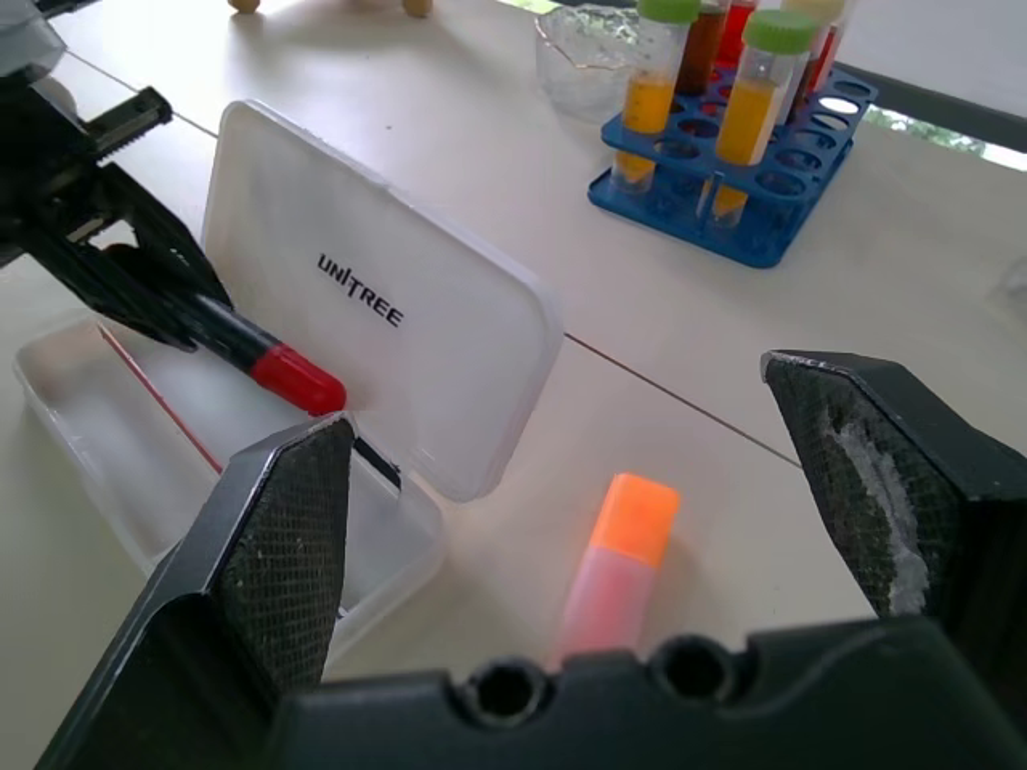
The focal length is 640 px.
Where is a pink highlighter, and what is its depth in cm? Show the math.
Position in the image: (604, 613)
Edge pixels: (581, 564), (652, 585)
Span in pixels = sqrt((652 - 581)^2 + (585 - 564)^2) = 74 px
Actual span ≈ 2.7 cm
Distance = focal length * actual span / span in pixels = 640 * 2.7 / 74 = 23.4 cm
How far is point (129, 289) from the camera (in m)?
0.234
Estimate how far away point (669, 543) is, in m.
0.253
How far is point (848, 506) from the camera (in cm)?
7.8
